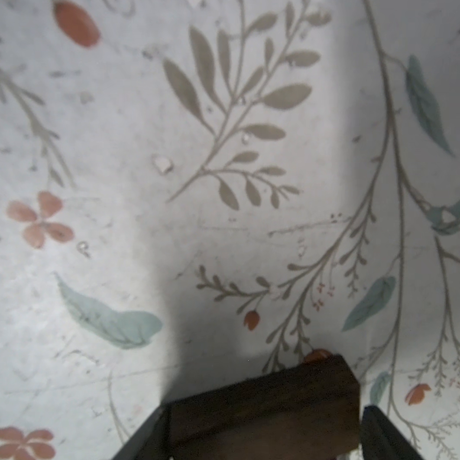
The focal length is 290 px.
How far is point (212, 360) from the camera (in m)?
0.092
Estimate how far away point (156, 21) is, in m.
0.058
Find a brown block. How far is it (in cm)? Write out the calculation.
Location: (253, 431)
Edge pixels: (172, 456), (359, 398)
Size in pixels = √((359 - 172)² + (456 - 398)²) = 196 px
Physical size ≈ 5.7 cm
Depth = focal length × physical size / size in pixels = 290 × 5.7 / 196 = 8.4 cm
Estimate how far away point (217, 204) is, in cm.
7.4
